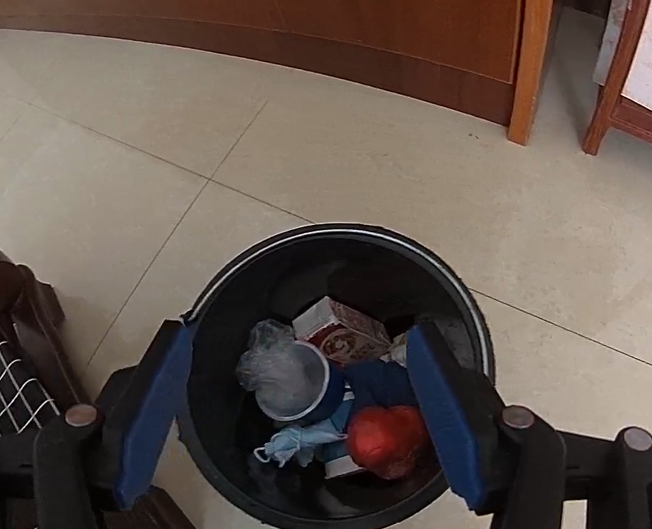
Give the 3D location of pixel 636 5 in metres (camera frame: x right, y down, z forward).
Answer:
(0.359, -0.273, 0.333)

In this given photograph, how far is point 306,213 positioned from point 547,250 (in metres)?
0.36

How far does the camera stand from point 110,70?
3.080 feet

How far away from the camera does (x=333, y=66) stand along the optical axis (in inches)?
28.16

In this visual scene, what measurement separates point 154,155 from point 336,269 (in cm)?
53.5

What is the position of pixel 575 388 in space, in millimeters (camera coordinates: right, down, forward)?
(315, 164, 475)

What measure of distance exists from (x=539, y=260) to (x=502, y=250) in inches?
2.17

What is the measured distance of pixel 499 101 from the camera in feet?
1.92

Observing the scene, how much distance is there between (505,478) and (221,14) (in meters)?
0.84

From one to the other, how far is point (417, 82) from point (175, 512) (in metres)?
0.73

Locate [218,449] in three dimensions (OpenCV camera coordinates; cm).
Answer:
(-8.4, 15.2, 32.6)

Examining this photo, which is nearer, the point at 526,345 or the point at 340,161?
the point at 526,345

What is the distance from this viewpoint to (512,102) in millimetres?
575

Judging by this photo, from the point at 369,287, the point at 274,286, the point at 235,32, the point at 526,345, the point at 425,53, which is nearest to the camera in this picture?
the point at 274,286

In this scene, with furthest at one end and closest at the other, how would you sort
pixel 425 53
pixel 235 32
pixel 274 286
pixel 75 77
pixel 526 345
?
pixel 75 77
pixel 235 32
pixel 425 53
pixel 526 345
pixel 274 286

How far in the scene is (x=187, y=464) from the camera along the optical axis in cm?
54.0

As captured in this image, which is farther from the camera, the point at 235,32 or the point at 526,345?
the point at 235,32

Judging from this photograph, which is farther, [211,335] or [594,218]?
[594,218]

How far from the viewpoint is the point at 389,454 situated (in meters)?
0.36

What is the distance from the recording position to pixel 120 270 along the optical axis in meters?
0.69

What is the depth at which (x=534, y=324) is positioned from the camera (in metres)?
0.52

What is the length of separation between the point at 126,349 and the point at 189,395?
1.176 ft

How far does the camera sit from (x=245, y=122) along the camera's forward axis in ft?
2.47
